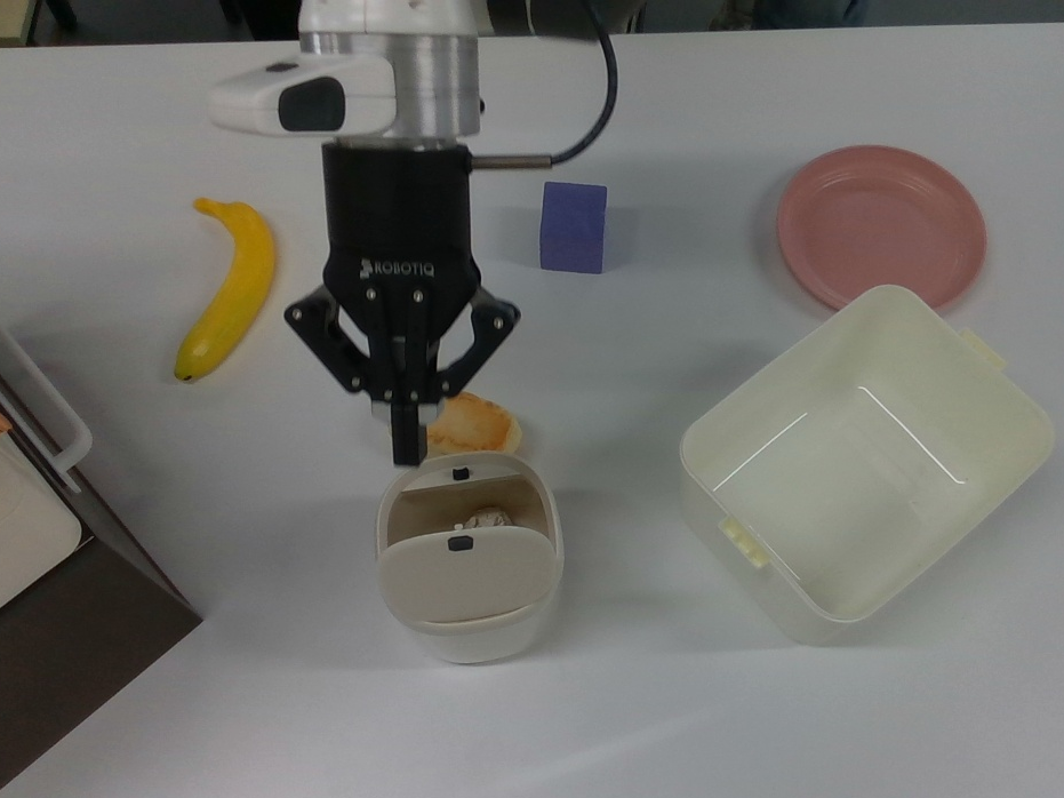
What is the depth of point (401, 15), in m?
0.47
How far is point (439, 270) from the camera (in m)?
0.54
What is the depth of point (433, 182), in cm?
50.8
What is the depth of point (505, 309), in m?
0.55
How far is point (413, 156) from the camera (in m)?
0.56
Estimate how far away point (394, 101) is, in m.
0.48
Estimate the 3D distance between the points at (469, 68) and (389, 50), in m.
0.04
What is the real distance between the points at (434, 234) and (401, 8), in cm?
10.7
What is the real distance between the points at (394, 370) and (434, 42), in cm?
17.4
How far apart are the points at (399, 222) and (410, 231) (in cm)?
0.7
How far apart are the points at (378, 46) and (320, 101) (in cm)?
3.8
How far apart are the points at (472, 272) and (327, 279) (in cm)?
7.7
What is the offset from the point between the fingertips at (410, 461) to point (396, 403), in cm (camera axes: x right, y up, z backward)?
-0.5, 3.3, 1.8
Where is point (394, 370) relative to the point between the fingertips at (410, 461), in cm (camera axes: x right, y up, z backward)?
-0.3, 5.1, 2.9
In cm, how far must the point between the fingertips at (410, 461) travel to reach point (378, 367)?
6.2
